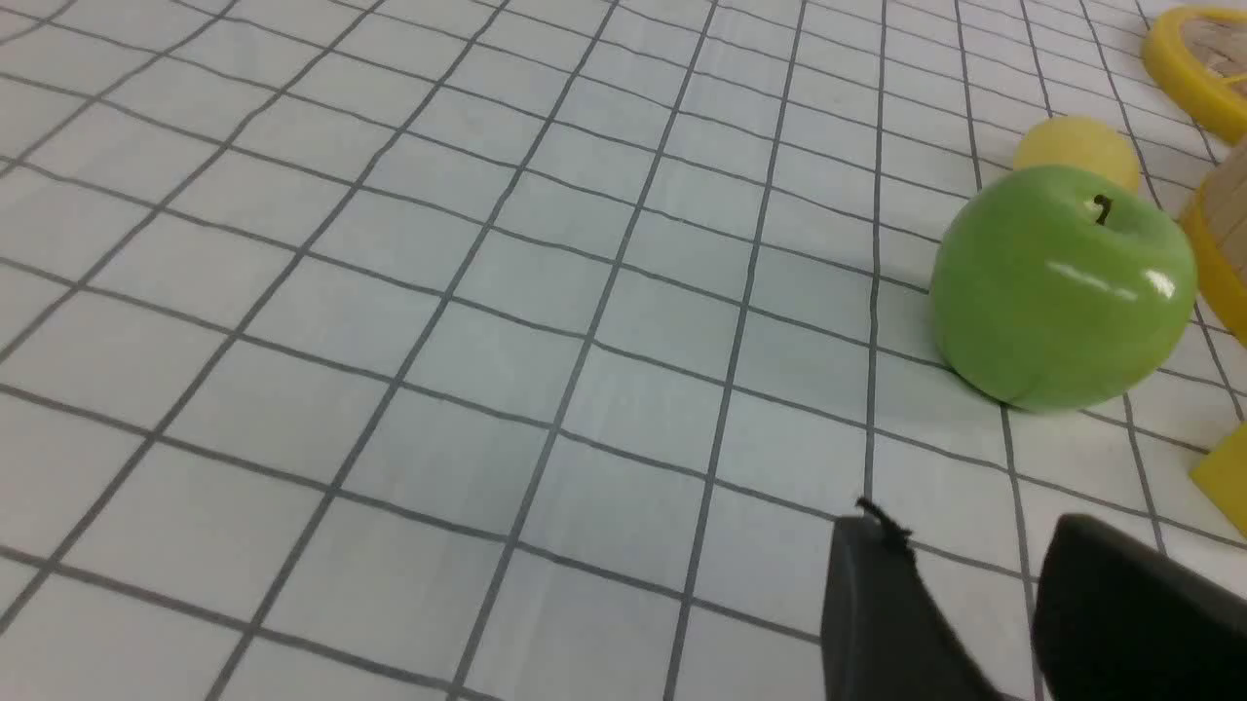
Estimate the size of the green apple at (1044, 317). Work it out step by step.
Physical span ≈ 7.7 cm
Edges: (998, 398), (1119, 187)
Span in the image = sqrt((1119 - 998)^2 + (398 - 187)^2) = 243 px
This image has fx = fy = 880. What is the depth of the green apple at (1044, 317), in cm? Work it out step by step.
Distance from the camera = focal length * physical span / span in the image = 880 * 7.7 / 243 = 27.9 cm
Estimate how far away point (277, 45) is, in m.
0.363
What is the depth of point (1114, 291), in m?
0.263
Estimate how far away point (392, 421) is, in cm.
25.0
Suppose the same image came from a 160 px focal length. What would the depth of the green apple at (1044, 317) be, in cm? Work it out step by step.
Distance from the camera = focal length * physical span / span in the image = 160 * 7.7 / 243 = 5.1 cm
